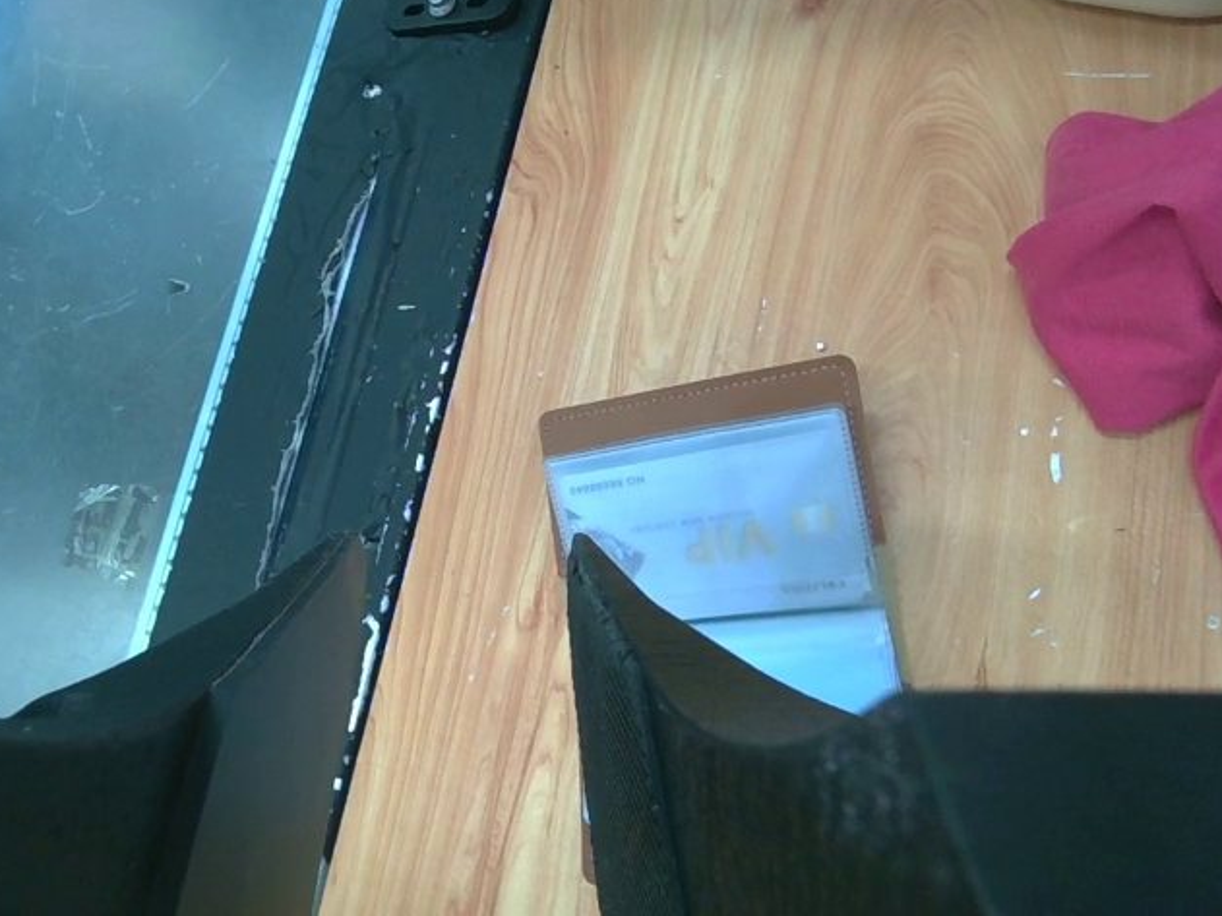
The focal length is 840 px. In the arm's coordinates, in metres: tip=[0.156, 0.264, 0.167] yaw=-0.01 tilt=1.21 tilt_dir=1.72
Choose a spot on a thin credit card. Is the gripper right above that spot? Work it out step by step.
Thin credit card: pixel (723, 510)
Where the gripper would land: (649, 629)
Gap right in the picture ≈ 0.032 m
Gap up in the picture ≈ 0.033 m
Picture right, in the arm's axes = (cos(yaw), sin(yaw)) = (cos(-0.01), sin(-0.01)) = (1.000, -0.010)
Picture up, in the arm's axes = (-sin(yaw), cos(yaw)) = (0.010, 1.000)
Move = gap right · picture right + gap up · picture up = 0.032 · (1.000, -0.010) + 0.033 · (0.010, 1.000) = (0.032, 0.033) m
Target = tip + move = (0.156, 0.264) + (0.032, 0.033) = (0.188, 0.297) m
Length of the move = √(0.032² + 0.033²) = 0.046 m
Lined up (within 0.02 m)? 0.046 ≥ 0.02, so no
